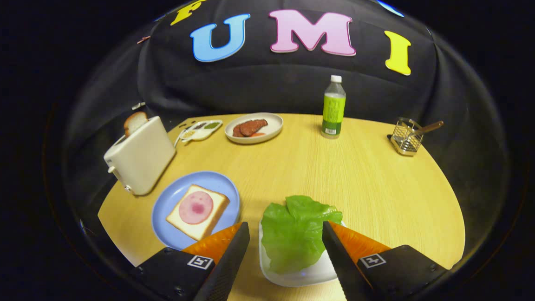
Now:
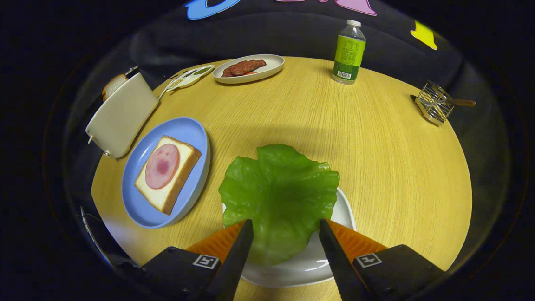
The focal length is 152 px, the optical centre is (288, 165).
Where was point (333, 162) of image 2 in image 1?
[327, 202]
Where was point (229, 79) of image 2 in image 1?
[240, 139]
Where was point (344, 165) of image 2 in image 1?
[336, 203]
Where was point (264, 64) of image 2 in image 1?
[266, 124]
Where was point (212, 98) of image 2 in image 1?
[228, 156]
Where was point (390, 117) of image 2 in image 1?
[369, 161]
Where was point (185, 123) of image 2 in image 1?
[211, 176]
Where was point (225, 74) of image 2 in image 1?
[236, 133]
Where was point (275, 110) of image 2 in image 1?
[281, 167]
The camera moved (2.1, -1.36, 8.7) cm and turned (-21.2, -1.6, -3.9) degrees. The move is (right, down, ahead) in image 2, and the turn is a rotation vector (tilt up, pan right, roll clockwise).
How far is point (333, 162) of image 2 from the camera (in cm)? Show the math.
In image 1: (327, 202)
Lens distortion: too large to triangulate
Depth by eye ≈ 20.2 cm
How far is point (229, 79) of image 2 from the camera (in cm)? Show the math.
In image 1: (240, 139)
Lens distortion: too large to triangulate
Depth by eye ≈ 27.8 cm
